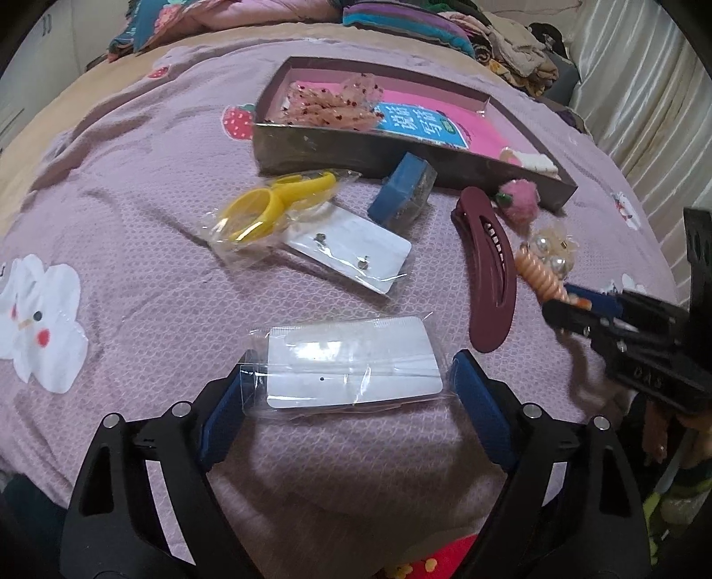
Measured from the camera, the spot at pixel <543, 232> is 18 cm away.
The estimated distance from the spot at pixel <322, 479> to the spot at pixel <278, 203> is 13 cm.
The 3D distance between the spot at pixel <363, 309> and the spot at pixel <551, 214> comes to 23 cm.
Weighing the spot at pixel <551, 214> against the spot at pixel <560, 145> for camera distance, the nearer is the spot at pixel <551, 214>.
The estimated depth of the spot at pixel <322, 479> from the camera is 9 cm.
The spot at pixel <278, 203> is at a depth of 13 cm.
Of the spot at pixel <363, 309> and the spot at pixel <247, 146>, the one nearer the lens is the spot at pixel <363, 309>.
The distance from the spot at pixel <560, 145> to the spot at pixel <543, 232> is 35 cm.
